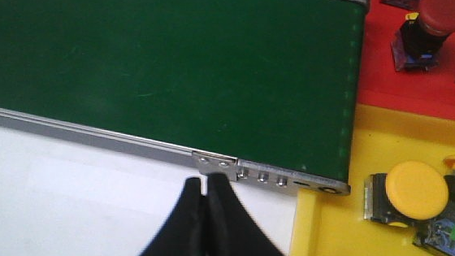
Query: Would cropping away the left half of this picture keep the part of the yellow tray at 384,148 in view?
(A) yes (B) no
Result: (A)
Query: Which way should the camera pan to bring the yellow tray at 384,148 to the middle of the frame: right or left?
(A) left (B) right
Result: (B)
